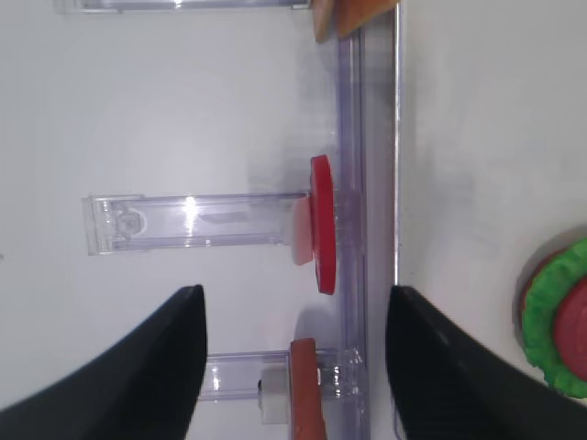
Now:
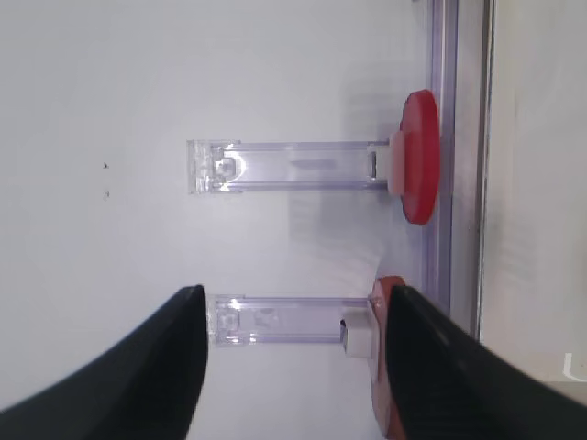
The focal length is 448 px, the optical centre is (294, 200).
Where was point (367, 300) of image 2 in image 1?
[286, 354]
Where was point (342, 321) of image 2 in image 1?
[259, 382]
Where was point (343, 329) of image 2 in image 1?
[259, 392]
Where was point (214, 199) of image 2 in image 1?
[118, 258]
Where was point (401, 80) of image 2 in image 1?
[311, 128]
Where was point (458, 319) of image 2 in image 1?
[379, 366]
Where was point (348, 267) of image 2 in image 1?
[267, 321]
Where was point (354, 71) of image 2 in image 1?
[261, 119]
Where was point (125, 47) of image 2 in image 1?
[5, 98]
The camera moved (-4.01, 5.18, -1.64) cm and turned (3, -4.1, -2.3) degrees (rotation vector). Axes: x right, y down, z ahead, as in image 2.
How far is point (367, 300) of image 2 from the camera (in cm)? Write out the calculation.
Same point in image 1: (286, 354)
Lens distortion: small
With the camera's turn undone = (286, 354) rotated by (-3, 4.1, 2.3) degrees = (311, 381)
Parallax in y = 381 - 300 = 81 px
Pixels from centre = 381 - 200 = 181 px
Depth = (focal length * move down - pixels from centre * move ahead) / parallax = (448 * 5.18 - 181 * (-1.64)) / 81 = (2320.64 - (-296.84)) / 81 = 2617.48 / 81 = 32.3 cm
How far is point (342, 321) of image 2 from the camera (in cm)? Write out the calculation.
Same point in image 1: (259, 382)
Lens distortion: small
With the camera's turn undone = (259, 382) rotated by (-3, 4.1, 2.3) degrees = (283, 408)
Parallax in y = 408 - 321 = 87 px
Pixels from centre = 408 - 200 = 208 px
Depth = (focal length * move down - pixels from centre * move ahead) / parallax = (448 * 5.18 - 208 * (-1.64)) / 87 = (2320.64 - (-341.12)) / 87 = 2661.76 / 87 = 30.6 cm
